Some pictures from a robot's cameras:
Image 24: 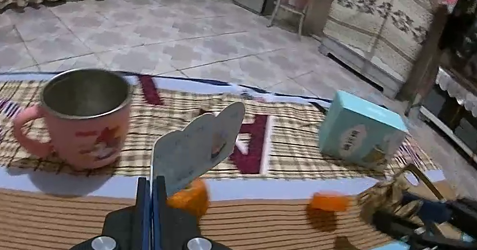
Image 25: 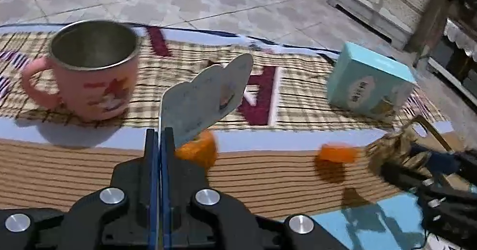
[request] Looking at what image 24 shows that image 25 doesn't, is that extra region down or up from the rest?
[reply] up
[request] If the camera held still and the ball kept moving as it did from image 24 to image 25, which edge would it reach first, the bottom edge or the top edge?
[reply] the top edge
